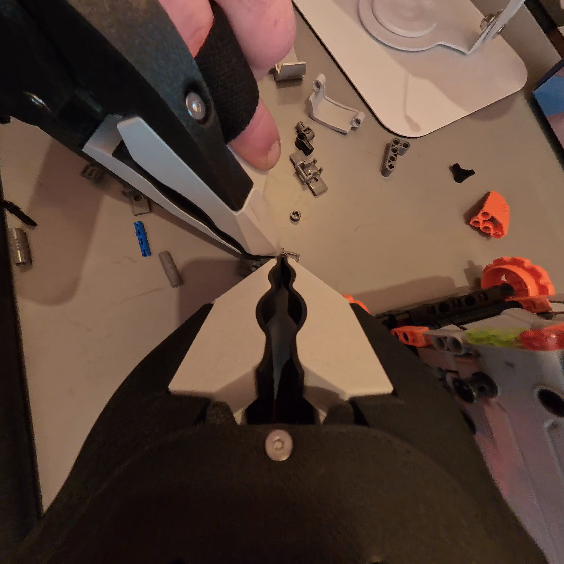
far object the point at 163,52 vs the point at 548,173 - The point at 548,173.
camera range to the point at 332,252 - 6.7 inches.
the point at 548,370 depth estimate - 2.1 inches.
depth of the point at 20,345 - 5.4 inches.
